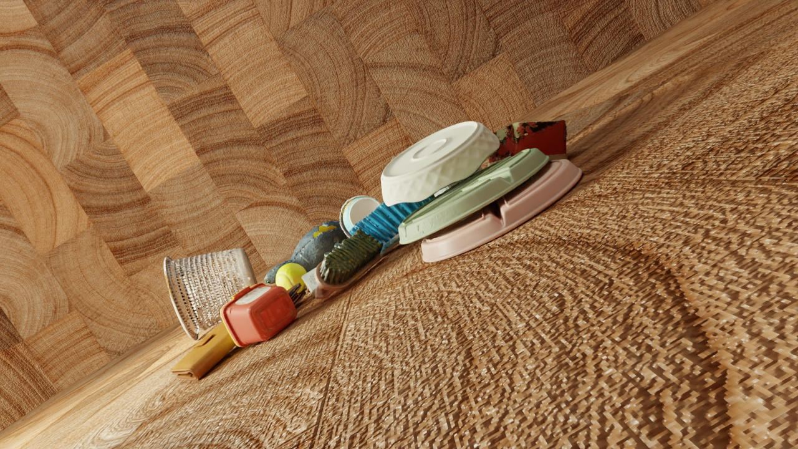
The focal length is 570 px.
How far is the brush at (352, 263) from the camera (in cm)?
92.5
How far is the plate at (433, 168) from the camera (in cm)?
90.8
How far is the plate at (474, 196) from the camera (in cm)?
77.7
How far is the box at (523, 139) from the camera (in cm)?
92.1
